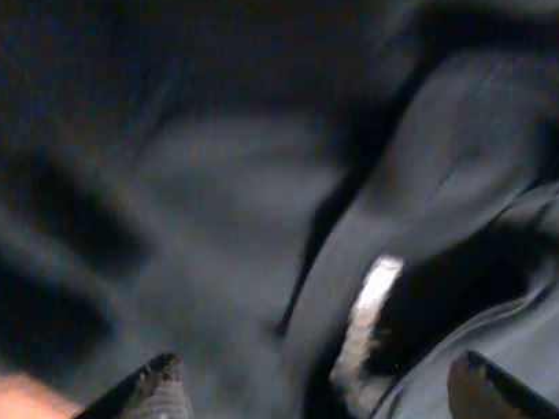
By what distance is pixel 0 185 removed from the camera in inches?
4.35

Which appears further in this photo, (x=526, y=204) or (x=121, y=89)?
(x=526, y=204)

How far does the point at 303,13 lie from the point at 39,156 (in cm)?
7.0

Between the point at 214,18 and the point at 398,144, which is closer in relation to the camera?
the point at 214,18

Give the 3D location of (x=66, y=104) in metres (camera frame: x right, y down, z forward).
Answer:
(-0.047, -0.023, 0.104)

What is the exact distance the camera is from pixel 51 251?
4.74 inches

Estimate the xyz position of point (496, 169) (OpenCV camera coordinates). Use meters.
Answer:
(0.066, -0.012, 0.129)

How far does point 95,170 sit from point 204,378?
0.08 meters

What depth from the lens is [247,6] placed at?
0.10 metres

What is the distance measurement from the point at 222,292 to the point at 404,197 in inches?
2.40

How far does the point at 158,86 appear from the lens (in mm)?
105

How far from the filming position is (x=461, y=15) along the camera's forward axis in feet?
0.35

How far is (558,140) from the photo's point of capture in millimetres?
128

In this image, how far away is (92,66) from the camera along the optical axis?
101 millimetres

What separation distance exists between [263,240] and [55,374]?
7.6cm

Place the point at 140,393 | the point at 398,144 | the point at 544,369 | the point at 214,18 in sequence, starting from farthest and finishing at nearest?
1. the point at 544,369
2. the point at 398,144
3. the point at 214,18
4. the point at 140,393

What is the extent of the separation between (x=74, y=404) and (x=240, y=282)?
0.07 m

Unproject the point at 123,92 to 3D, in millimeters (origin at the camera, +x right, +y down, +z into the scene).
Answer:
(-35, -27, 105)

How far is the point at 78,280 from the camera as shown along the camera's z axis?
0.12 metres

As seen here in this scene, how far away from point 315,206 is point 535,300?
98 millimetres

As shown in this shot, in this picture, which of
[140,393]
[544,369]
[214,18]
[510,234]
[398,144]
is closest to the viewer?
[140,393]

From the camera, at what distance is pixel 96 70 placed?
102 mm
